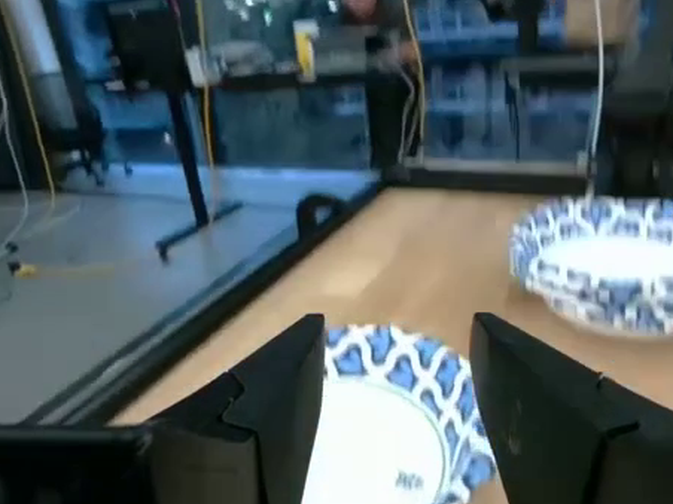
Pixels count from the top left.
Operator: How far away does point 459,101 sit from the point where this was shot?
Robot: 10.1 feet.
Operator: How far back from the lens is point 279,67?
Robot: 6.8 feet.
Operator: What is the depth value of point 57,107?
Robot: 11.5 feet.
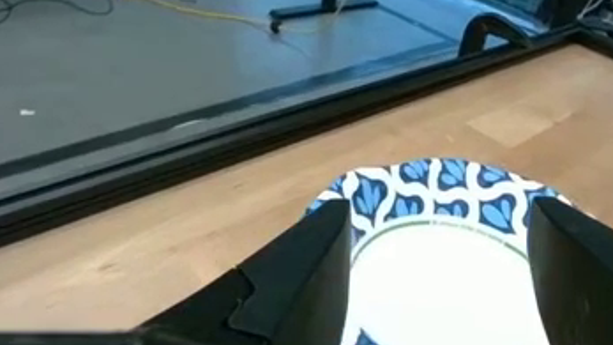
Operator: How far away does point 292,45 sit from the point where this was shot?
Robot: 8.3 feet.
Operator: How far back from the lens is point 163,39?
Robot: 7.9 feet.
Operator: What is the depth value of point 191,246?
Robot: 1.1 feet.
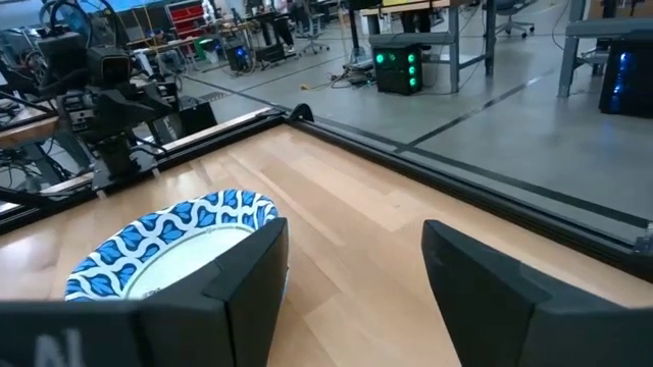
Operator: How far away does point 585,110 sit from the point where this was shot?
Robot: 8.4 feet.
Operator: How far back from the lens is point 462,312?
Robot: 0.3 feet.
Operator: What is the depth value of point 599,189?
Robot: 5.7 feet.
